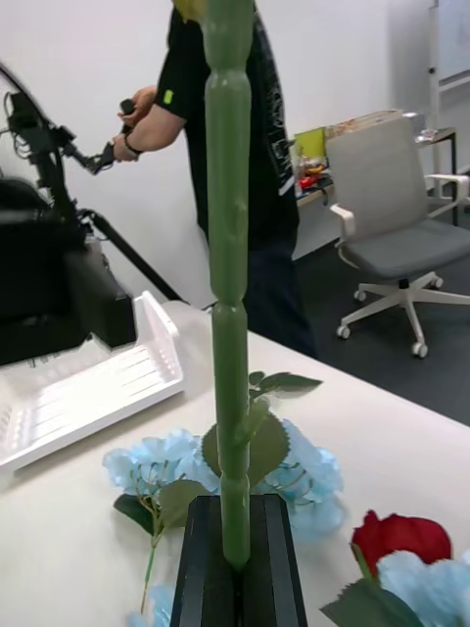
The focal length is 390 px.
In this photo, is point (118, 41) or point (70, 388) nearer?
point (70, 388)

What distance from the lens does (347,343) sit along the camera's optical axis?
6.325 ft

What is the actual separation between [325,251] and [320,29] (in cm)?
146.4

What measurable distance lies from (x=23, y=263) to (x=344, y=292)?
7.844 feet

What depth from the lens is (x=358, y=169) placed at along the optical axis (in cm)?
173.2

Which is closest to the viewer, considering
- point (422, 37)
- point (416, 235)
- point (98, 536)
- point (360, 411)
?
point (98, 536)

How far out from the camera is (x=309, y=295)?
2.50 metres

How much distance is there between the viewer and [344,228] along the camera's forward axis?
1.70m

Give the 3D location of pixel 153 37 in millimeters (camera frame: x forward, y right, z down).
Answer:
(1949, -393, -1420)

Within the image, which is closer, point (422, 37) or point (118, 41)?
point (118, 41)

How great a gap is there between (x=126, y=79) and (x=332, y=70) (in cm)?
139.8

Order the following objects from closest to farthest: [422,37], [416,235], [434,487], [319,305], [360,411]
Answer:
[434,487] → [360,411] → [416,235] → [319,305] → [422,37]

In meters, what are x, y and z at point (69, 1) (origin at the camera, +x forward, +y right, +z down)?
(1.731, -0.731, -1.425)

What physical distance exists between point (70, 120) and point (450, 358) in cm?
208.4

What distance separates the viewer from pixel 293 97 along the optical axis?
243.3 cm

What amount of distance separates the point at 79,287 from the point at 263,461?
28.3 cm

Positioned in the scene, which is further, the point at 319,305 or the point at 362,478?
the point at 319,305

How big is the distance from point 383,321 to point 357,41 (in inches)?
76.60

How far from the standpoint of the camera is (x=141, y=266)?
133.2cm

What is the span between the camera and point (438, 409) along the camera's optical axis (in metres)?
1.42

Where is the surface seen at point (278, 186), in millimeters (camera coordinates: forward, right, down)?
(1046, 132, -349)

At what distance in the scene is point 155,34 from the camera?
6.398 feet

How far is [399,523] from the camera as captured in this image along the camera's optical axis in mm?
320
